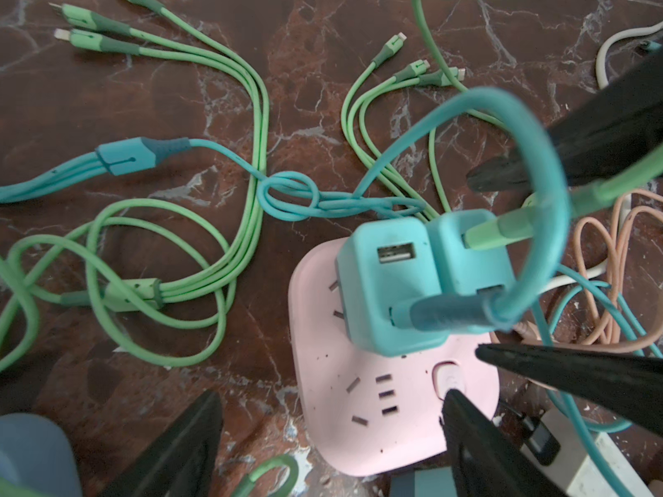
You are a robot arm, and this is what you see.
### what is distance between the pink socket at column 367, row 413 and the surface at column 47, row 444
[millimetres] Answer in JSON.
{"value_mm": 128}

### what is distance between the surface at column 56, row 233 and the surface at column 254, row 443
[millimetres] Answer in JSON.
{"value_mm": 138}

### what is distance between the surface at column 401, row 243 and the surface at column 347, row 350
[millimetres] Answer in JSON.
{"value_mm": 58}

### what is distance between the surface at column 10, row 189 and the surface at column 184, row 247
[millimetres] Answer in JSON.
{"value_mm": 79}

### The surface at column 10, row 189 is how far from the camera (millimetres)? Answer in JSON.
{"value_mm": 132}

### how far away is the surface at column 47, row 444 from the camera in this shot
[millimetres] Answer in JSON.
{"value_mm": 110}

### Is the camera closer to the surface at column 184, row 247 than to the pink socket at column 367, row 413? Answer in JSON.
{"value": false}

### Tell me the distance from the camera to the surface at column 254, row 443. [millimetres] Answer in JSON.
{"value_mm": 137}

